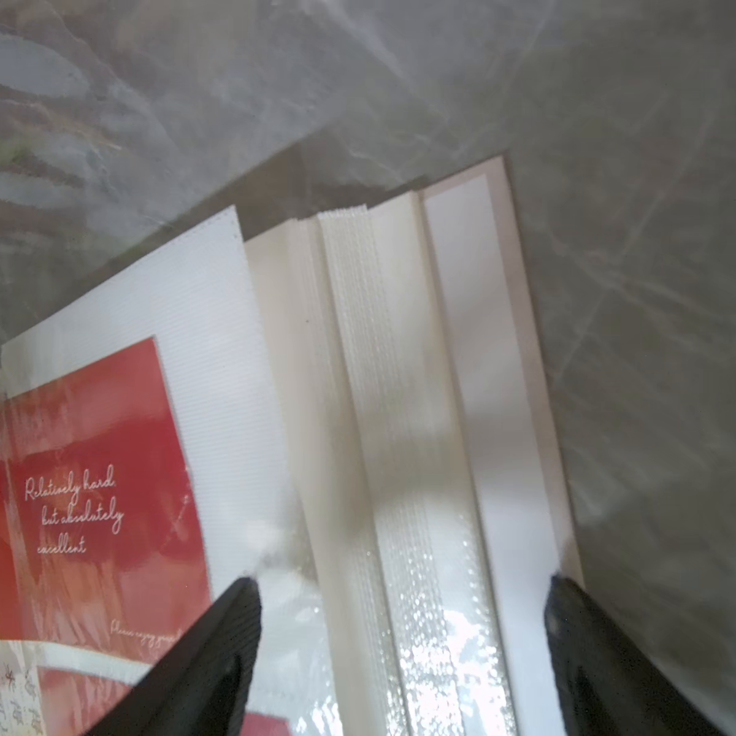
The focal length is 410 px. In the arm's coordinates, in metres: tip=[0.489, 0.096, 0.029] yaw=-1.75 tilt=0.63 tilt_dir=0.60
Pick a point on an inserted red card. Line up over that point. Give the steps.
Inserted red card: pixel (95, 545)
Spot straight below the gripper: (428, 573)
Gap right in the image ≈ -0.125 m
Gap up in the image ≈ -0.012 m (as if seen from straight overhead; perspective puts the point's pixel above the landing spot)
Image right, in the arm's axes = (cos(yaw), sin(yaw)) = (cos(-1.75), sin(-1.75)) = (-0.178, -0.984)
Image up, in the arm's axes = (-sin(yaw), cos(yaw)) = (0.984, -0.178)
Move = gap right × image right + gap up × image up = -0.125 × (-0.178, -0.984) + (-0.012) × (0.984, -0.178) = (0.010, 0.125) m
New position = tip + move = (0.489, 0.096) + (0.010, 0.125) = (0.499, 0.221) m
Length of the move = √(0.010² + 0.125²) = 0.125 m
Lined up to begin with (within 0.02 m)? 0.125 ≥ 0.02, so no
